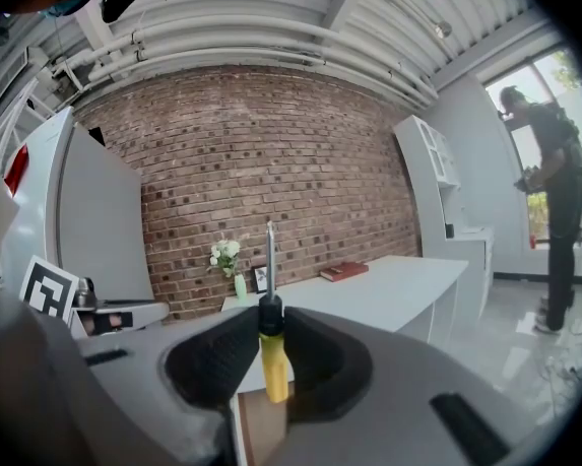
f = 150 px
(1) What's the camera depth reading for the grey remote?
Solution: The camera can't see the grey remote from here.
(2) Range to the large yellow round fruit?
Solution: The camera can't see the large yellow round fruit from here.
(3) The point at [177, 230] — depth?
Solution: Looks like 0.699 m.
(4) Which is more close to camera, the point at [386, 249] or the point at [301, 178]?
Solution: The point at [301, 178] is nearer.
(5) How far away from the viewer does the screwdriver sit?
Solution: I'd estimate 0.103 m.
